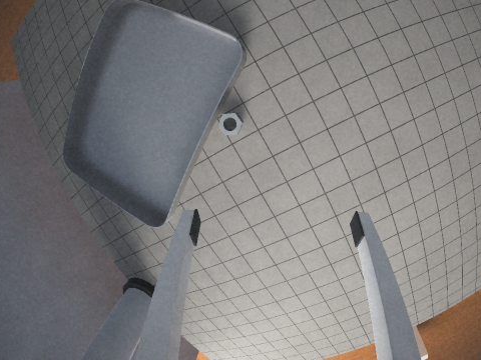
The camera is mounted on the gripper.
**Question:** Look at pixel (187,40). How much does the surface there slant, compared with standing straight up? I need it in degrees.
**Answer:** 90 degrees

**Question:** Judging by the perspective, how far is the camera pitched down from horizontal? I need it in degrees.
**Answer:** 68 degrees

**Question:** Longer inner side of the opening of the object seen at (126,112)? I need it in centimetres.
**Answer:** 27.5 centimeters

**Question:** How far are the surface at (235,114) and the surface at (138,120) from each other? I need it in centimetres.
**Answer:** 14.3 centimeters

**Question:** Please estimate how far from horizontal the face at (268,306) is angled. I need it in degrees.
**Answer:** 0 degrees

